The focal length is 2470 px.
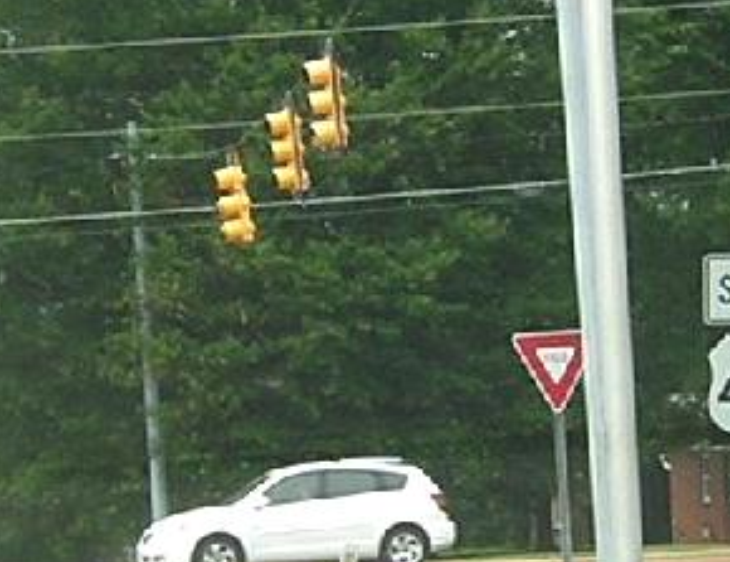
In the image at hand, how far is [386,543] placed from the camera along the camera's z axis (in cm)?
3231

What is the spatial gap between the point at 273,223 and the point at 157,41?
405 centimetres

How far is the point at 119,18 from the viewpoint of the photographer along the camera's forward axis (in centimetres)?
4653

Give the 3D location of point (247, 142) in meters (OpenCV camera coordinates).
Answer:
(-2.16, -2.56, 45.65)

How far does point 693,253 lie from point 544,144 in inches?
179

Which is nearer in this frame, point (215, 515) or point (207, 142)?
point (215, 515)

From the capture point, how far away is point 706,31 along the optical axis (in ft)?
164

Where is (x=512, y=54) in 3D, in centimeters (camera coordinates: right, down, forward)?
(279, -430, 4702)

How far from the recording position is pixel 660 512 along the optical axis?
5269cm

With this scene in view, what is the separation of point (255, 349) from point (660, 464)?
10.4 m

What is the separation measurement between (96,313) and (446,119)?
8.00m

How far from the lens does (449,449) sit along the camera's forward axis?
47.7 m

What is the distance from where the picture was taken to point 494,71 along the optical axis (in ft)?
153

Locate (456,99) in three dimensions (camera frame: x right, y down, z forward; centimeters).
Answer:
(173, -342, 4674)

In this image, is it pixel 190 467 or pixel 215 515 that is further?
pixel 190 467

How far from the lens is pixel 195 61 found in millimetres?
46744

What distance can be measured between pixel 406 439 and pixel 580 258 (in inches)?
1168

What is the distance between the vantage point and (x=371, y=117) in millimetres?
45319

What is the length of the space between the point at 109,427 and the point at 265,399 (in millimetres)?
3280

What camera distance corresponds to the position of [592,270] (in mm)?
17705
